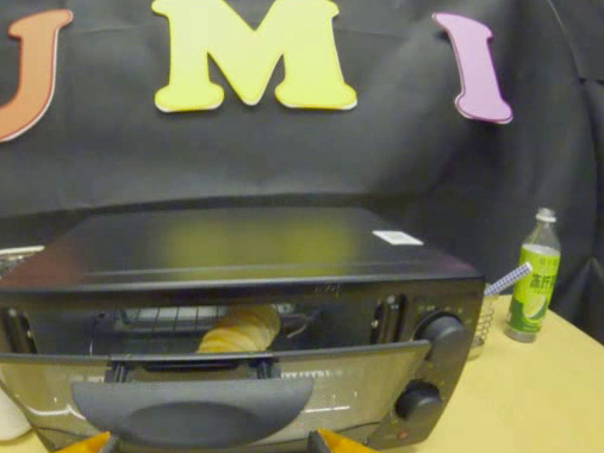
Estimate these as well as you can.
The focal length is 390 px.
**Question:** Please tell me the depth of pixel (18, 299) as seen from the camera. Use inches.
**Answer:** roughly 7.0 inches

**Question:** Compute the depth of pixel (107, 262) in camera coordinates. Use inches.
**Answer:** roughly 9.0 inches

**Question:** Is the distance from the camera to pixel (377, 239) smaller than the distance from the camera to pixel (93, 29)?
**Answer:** yes

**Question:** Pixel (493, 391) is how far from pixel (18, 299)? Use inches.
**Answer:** roughly 17.6 inches

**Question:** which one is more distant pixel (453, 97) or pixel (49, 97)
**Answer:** pixel (453, 97)

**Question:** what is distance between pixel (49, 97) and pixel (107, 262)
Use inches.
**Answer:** roughly 20.4 inches

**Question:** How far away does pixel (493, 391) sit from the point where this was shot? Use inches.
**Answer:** roughly 14.0 inches

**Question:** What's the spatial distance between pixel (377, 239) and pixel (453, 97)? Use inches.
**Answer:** roughly 23.0 inches

